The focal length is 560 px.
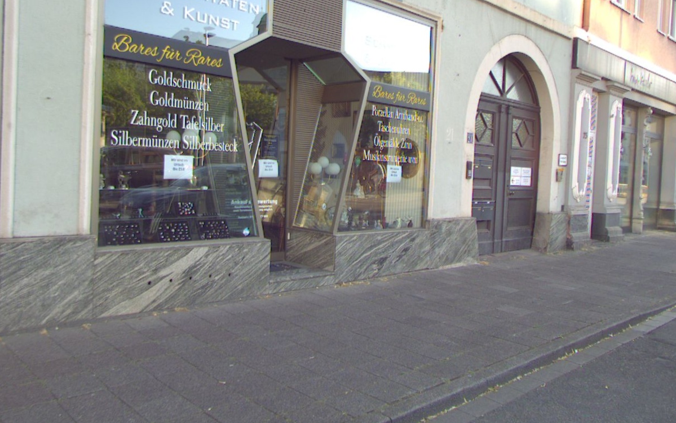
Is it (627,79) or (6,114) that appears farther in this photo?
(627,79)

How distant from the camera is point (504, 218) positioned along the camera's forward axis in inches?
383

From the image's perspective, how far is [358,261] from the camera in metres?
6.66

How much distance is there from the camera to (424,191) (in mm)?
7789

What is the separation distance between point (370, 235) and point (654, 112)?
34.7 feet

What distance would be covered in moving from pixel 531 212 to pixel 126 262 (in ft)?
25.8

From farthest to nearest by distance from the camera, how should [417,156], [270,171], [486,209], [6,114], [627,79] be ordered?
[627,79]
[486,209]
[417,156]
[270,171]
[6,114]

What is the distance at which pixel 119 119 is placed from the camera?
10149 mm

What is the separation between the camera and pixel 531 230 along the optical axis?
10413mm

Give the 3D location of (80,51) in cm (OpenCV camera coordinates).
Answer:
(-205, -122, 427)

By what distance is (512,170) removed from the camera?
976cm

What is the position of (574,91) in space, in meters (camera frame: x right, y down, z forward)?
(4.38, -2.15, 10.64)

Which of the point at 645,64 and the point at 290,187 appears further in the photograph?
the point at 645,64

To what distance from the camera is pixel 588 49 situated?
428 inches

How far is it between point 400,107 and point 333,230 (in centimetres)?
245

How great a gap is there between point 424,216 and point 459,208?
0.80 meters

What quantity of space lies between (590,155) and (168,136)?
8.75 meters

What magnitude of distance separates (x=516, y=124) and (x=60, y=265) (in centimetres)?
790

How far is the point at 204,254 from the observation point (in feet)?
17.0

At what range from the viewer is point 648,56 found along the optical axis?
43.1ft

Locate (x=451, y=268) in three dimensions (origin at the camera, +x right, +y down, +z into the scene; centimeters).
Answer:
(154, 74, 783)

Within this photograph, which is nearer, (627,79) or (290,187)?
(290,187)

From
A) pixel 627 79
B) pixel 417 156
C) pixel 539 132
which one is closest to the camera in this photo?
pixel 417 156
